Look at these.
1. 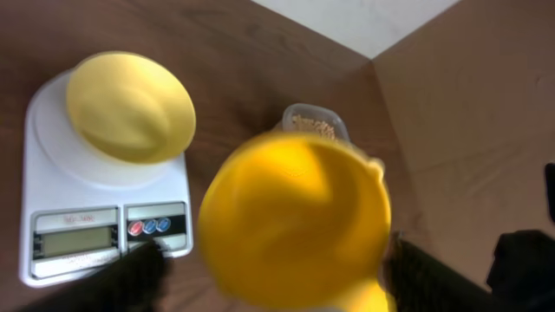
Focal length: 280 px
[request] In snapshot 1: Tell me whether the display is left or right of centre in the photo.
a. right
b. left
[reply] b.
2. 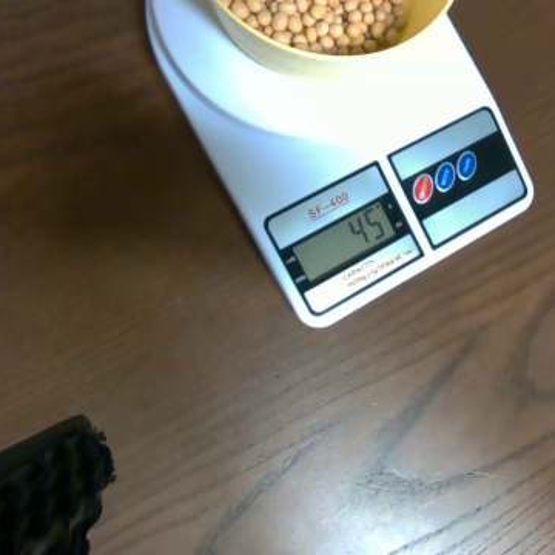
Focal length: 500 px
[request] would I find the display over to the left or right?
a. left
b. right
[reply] b.
